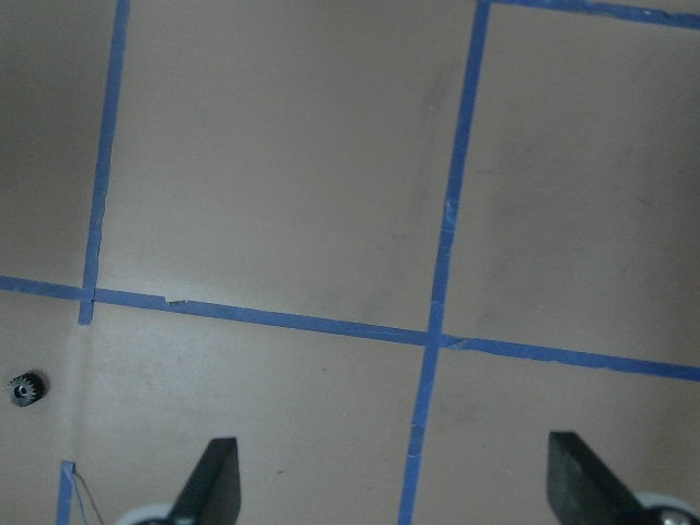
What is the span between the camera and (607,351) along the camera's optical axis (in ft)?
1.178

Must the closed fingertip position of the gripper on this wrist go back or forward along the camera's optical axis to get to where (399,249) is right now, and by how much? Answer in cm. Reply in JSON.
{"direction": "forward", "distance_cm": 19.6}

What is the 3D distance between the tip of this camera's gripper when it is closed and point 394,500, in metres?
0.238

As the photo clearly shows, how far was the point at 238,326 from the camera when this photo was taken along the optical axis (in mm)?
362

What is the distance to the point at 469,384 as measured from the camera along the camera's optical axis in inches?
14.25

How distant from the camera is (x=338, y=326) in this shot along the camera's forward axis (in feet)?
1.183

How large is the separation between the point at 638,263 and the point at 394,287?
0.561 ft

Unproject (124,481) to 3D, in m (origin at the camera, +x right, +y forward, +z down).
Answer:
(-0.166, 0.370, 0.160)

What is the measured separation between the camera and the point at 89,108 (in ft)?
1.158

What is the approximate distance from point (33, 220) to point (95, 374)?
0.118m

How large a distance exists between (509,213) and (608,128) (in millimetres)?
89

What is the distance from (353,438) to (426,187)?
186 mm

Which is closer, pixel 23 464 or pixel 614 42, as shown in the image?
pixel 614 42

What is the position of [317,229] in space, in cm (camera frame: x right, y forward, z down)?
(-2.4, 35.6, -2.3)

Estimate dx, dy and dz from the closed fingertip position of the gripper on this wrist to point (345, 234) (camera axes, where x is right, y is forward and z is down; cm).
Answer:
(-1.7, 19.6, -7.7)

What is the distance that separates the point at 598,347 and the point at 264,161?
0.269 meters

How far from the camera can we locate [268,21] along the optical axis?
0.347m

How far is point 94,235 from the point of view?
0.358 meters

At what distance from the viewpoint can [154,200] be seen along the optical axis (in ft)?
1.169

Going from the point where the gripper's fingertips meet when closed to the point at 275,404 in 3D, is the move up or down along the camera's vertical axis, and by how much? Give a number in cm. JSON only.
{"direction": "down", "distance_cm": 4.4}

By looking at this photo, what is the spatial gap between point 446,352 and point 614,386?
121mm

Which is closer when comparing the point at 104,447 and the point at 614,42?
the point at 614,42

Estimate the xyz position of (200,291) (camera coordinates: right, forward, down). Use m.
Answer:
(-0.107, 0.360, 0.020)

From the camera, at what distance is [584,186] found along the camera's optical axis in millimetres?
352
